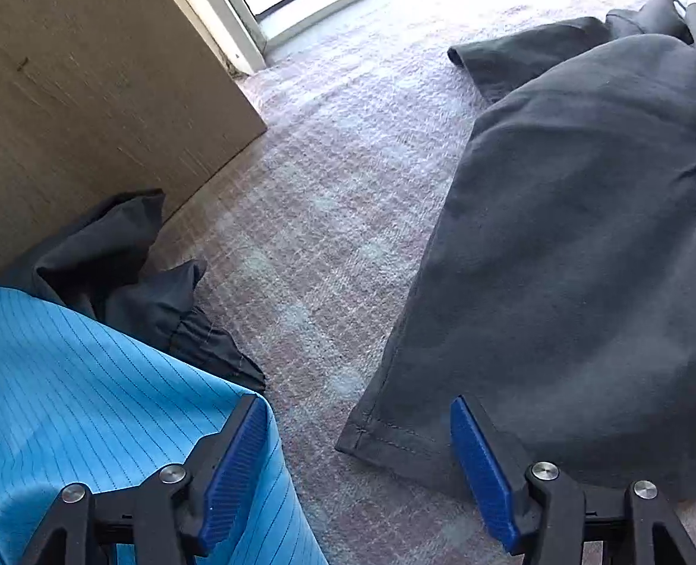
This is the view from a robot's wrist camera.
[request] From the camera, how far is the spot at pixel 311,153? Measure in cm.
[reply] 20.2 cm
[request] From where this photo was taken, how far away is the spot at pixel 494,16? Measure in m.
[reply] 0.218 m
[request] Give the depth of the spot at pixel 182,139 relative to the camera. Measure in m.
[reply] 0.197 m
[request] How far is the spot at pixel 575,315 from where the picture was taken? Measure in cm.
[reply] 11.1 cm
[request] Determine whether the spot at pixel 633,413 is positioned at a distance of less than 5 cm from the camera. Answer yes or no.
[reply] no
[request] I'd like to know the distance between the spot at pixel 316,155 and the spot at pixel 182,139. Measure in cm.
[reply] 8.5 cm
